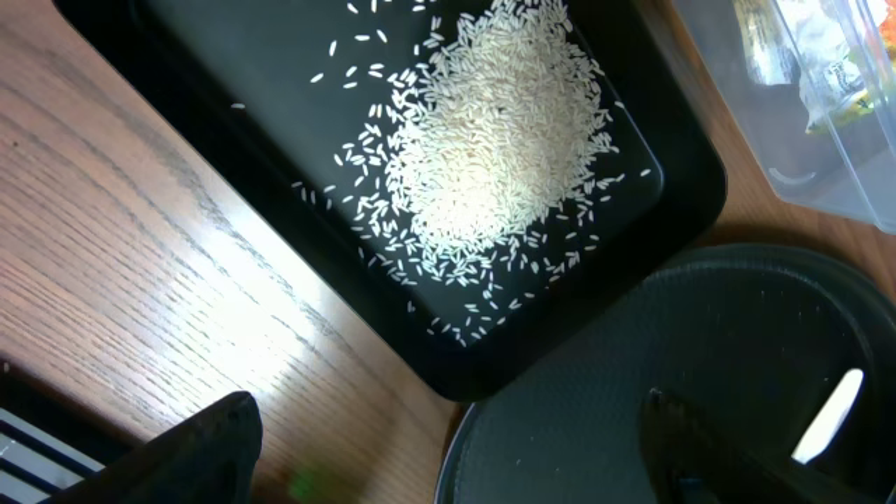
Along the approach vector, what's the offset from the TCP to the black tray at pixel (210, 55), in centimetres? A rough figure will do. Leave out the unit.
16
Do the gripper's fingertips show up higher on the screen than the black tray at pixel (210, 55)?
no
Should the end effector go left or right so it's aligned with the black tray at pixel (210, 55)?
left
